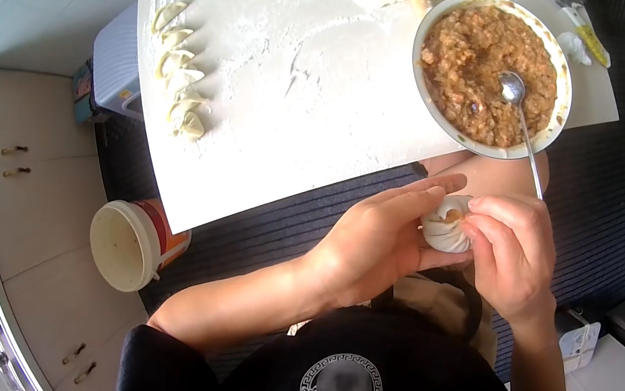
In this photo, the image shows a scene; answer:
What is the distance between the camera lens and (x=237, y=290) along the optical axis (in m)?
0.24

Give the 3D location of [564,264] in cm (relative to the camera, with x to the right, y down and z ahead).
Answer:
(109.7, 28.5, 95.2)

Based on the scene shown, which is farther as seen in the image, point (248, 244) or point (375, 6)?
point (248, 244)

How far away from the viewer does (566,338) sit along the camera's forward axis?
0.72m

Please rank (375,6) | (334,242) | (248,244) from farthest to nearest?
(248,244), (375,6), (334,242)

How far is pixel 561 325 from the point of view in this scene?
0.92m

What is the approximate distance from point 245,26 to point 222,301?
1.240 ft

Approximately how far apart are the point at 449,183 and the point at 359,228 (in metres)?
0.10

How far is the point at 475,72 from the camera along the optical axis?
1.026 ft

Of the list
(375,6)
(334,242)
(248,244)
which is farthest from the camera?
(248,244)

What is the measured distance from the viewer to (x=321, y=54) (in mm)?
385

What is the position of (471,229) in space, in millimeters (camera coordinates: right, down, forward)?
(119, 24, 203)

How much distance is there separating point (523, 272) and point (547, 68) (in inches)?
11.85

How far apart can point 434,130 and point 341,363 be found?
31.1 cm

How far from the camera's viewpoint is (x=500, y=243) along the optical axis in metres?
0.17

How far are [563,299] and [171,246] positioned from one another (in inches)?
65.92

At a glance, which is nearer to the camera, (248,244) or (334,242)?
(334,242)

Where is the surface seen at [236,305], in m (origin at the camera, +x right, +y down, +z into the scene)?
(-0.066, 0.088, 0.233)

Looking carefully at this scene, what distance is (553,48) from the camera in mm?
267

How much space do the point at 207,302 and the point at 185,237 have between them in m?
0.93

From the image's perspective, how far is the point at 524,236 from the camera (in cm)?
16.1

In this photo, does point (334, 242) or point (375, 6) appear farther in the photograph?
point (375, 6)

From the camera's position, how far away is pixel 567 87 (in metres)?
0.27
